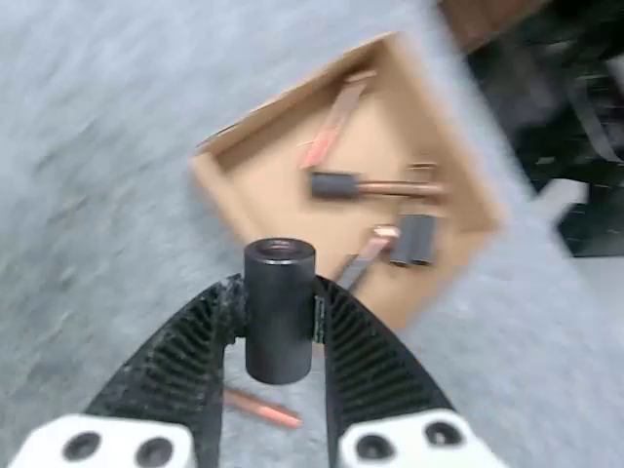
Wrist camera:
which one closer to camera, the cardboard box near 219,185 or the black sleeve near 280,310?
black sleeve

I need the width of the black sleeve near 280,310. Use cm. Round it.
2

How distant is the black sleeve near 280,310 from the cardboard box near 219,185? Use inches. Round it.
6

